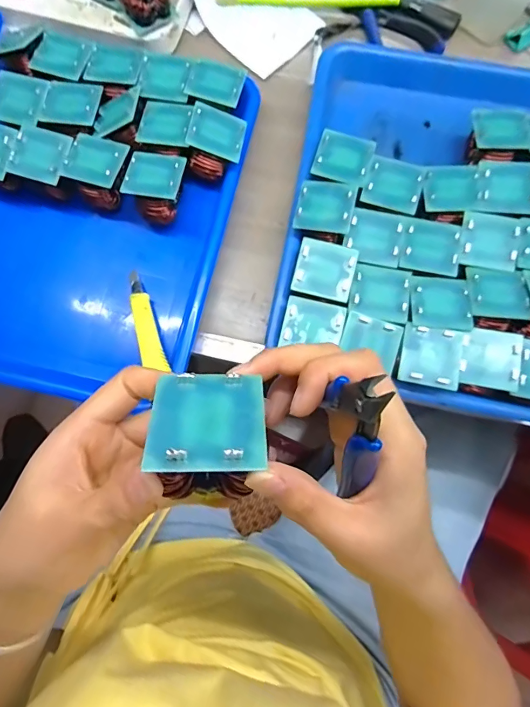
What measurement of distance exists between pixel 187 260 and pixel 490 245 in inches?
10.18

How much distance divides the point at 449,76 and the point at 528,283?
0.761 feet

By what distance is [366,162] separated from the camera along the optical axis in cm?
35.2

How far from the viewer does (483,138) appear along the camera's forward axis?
35.7cm

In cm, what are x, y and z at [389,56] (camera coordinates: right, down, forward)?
(12.2, -29.2, 40.7)

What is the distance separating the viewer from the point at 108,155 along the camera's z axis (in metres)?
0.36

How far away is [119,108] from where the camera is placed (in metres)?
0.37

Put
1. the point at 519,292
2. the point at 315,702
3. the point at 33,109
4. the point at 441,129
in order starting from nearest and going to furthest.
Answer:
1. the point at 315,702
2. the point at 519,292
3. the point at 33,109
4. the point at 441,129

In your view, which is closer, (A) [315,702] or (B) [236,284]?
(A) [315,702]

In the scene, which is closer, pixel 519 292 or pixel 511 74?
pixel 519 292

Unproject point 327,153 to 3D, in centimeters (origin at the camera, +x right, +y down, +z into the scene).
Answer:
(5.4, -17.2, 35.5)

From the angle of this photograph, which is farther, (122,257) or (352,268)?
(122,257)

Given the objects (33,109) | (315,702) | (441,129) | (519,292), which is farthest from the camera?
(441,129)

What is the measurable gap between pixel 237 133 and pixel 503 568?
131.9 centimetres

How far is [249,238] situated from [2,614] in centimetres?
32.8

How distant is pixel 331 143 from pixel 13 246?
30.8 cm

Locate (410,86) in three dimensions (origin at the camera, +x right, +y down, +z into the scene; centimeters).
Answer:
(14.7, -27.0, 41.8)

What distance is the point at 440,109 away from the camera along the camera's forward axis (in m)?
0.41

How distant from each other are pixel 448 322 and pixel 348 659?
0.976 ft

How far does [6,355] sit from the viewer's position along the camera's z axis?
36.6 cm

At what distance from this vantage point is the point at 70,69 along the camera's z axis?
0.38 meters

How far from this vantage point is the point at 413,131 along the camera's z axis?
1.355 ft

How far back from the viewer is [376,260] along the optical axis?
0.34 meters
